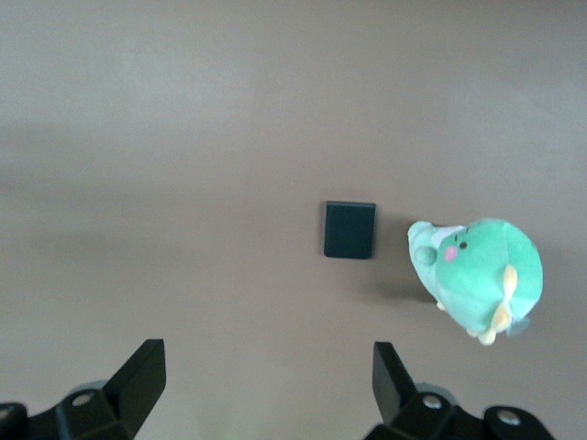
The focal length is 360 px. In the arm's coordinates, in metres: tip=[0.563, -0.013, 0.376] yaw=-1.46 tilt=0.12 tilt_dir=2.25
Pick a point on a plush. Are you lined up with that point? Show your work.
Plush: pixel (480, 269)
Spot straight below the gripper: (312, 215)
Offset right in the picture ≈ 0.177 m
Offset up in the picture ≈ -0.027 m
Picture right, in the arm's axes = (cos(yaw), sin(yaw)) = (cos(-1.46), sin(-1.46)) = (0.111, -0.994)
Picture up, in the arm's axes = (-sin(yaw), cos(yaw)) = (0.994, 0.111)
Move = offset right × picture right + offset up × picture up = 0.177 × (0.111, -0.994) + (-0.027) × (0.994, 0.111) = (-0.007, -0.179) m
Goal = tip + move = (0.563, -0.013) + (-0.007, -0.179) = (0.556, -0.192) m
Length of the move = √((-0.007)² + (-0.179)²) = 0.179 m
Lined up (within 0.02 m)? 0.179 ≥ 0.02, so no
